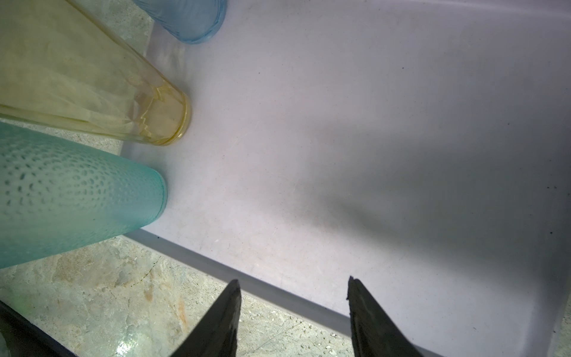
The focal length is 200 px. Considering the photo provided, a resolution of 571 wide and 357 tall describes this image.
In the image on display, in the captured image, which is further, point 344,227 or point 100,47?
point 344,227

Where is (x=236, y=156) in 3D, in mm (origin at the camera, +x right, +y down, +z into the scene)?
(-53, -17, 191)

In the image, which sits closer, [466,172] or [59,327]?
[466,172]

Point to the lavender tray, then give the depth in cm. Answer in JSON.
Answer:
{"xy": [340, 155], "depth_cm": 17.3}

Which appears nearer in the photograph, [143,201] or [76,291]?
[143,201]

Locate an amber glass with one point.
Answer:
(161,120)

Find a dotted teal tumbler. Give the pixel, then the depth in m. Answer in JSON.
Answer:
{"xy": [77, 191], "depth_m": 0.127}

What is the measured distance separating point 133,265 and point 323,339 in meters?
0.205

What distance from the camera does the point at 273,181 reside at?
18.3 cm

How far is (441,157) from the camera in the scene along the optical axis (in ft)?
0.518

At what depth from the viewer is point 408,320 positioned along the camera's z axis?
0.158 meters

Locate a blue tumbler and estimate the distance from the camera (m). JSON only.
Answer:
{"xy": [191, 18], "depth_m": 0.178}

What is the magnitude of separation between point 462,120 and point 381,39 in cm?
8.9

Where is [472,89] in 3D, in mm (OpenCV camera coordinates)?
(139, -63, 156)

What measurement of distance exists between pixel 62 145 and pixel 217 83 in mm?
122

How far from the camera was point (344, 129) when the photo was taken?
0.173m

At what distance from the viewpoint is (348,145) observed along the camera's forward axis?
0.172m

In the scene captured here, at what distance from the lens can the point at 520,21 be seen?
0.497ft

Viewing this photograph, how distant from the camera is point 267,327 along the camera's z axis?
0.597 feet

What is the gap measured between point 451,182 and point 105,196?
258 millimetres

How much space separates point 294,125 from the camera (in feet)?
0.596
